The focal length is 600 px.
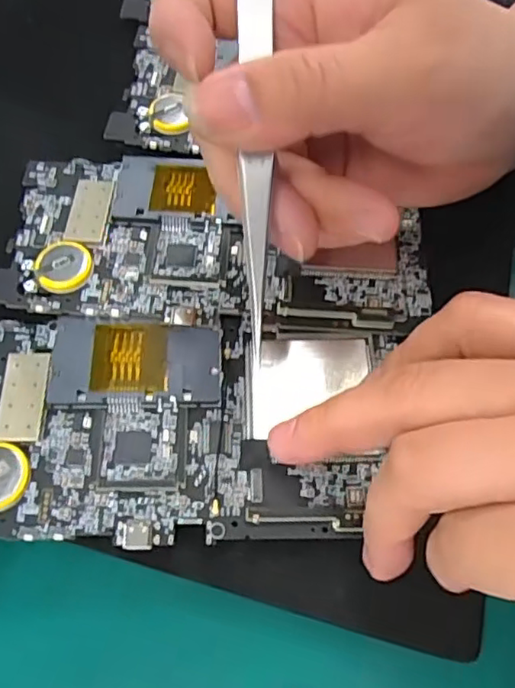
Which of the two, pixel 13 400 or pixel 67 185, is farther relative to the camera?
pixel 67 185

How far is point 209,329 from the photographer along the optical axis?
0.675 ft

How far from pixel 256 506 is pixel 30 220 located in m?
0.135

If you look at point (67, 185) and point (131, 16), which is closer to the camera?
point (67, 185)

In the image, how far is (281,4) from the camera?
15.7 cm

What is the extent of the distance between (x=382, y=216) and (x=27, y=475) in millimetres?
132

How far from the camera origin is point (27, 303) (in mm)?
204

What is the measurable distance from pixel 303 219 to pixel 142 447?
88 mm

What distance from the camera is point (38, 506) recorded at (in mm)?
183

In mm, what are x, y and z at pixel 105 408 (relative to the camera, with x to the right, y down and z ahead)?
(-50, 21, 196)

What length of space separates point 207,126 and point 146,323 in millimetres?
79

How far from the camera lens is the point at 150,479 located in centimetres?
18.8

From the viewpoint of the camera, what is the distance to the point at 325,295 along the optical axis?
0.702ft

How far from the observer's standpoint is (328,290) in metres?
0.215

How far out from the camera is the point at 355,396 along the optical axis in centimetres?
17.0

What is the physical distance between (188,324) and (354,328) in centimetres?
5.7

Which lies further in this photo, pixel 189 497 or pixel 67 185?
pixel 67 185

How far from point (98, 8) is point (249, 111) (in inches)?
8.53

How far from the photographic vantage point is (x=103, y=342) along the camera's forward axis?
20.2 centimetres

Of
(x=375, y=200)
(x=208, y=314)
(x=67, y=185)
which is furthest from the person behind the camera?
(x=67, y=185)

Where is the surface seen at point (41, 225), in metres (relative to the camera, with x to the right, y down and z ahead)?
(-0.082, -0.045, 0.220)

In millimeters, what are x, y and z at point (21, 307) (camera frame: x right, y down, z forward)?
(-83, -13, 204)

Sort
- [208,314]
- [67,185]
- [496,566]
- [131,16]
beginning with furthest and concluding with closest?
[131,16], [67,185], [208,314], [496,566]
